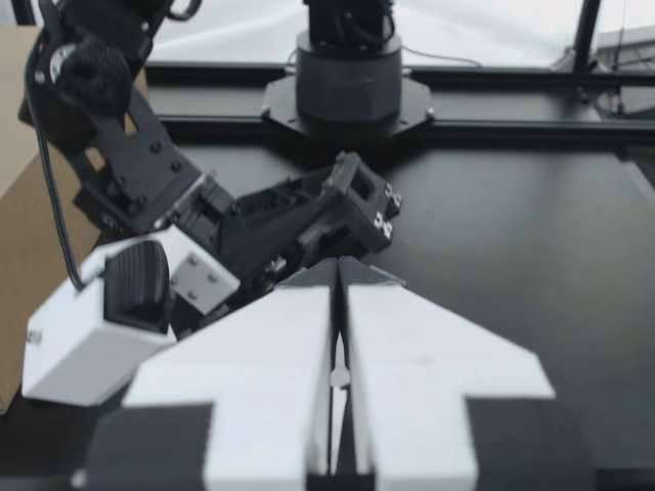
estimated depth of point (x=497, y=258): 58.0 cm
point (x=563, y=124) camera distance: 76.3 cm
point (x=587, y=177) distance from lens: 69.6 cm
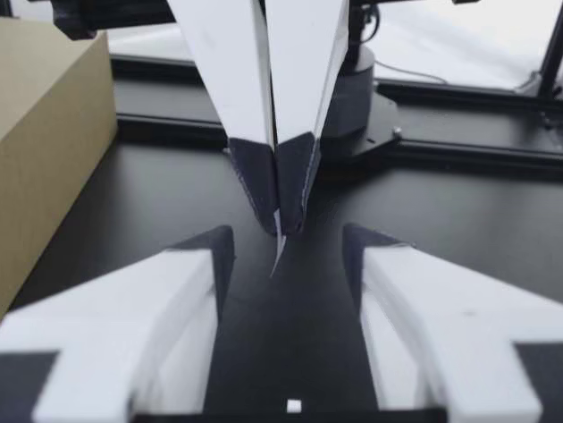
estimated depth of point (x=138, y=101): 72.2 cm
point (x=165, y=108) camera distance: 71.1 cm
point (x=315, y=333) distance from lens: 44.1 cm
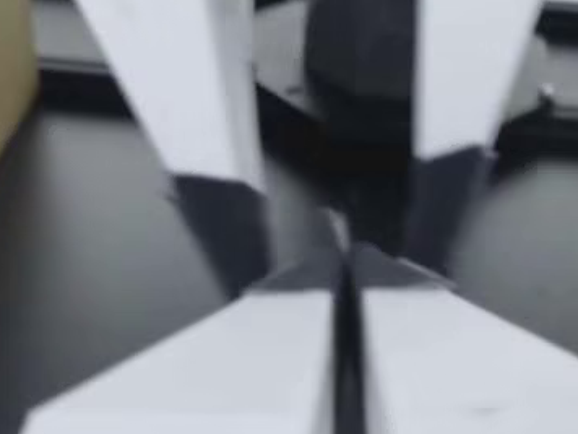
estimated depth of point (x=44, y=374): 46.9 cm
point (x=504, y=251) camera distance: 55.4 cm
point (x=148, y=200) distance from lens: 57.7 cm
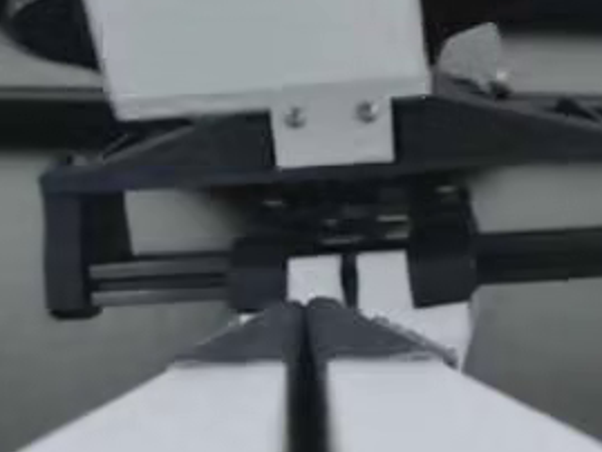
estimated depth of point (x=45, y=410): 57.6 cm
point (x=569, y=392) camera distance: 58.9 cm
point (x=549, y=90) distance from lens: 82.1 cm
